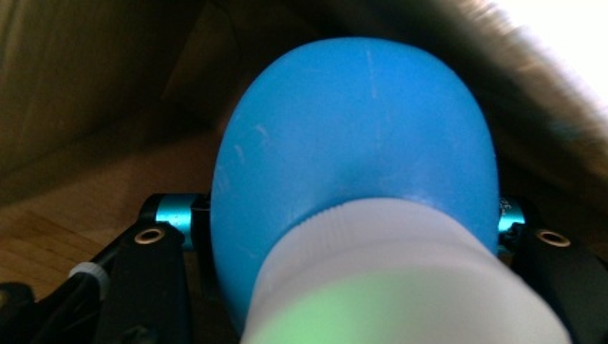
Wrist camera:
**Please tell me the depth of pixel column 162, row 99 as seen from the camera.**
roughly 19.2 centimetres

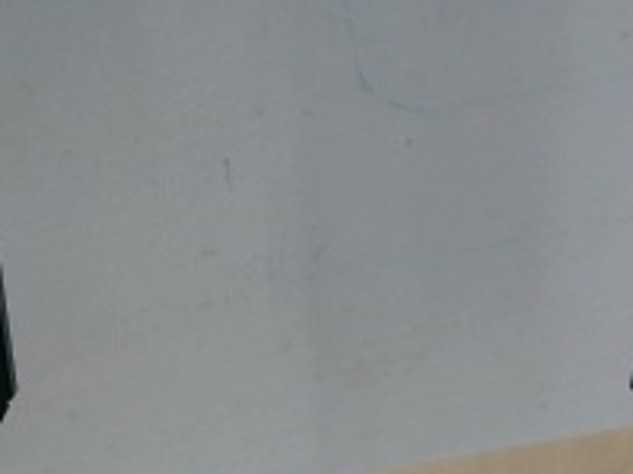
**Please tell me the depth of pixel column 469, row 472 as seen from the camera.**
roughly 42.4 centimetres

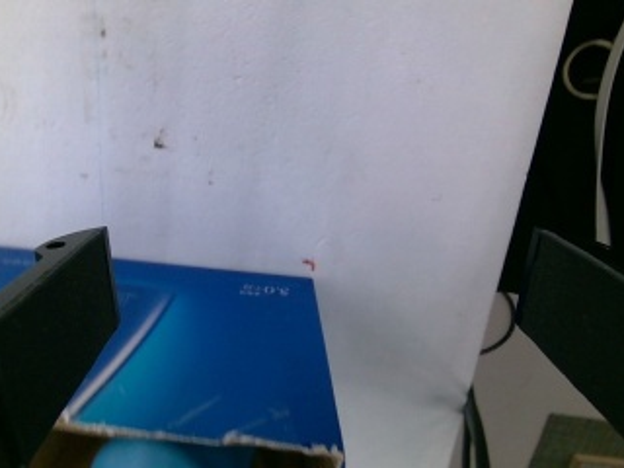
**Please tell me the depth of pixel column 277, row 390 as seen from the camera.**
roughly 19.2 centimetres

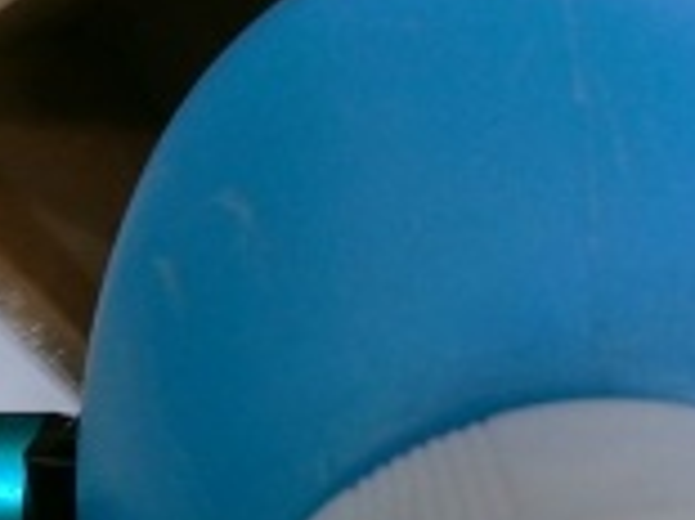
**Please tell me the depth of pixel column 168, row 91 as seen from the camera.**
roughly 28.4 centimetres

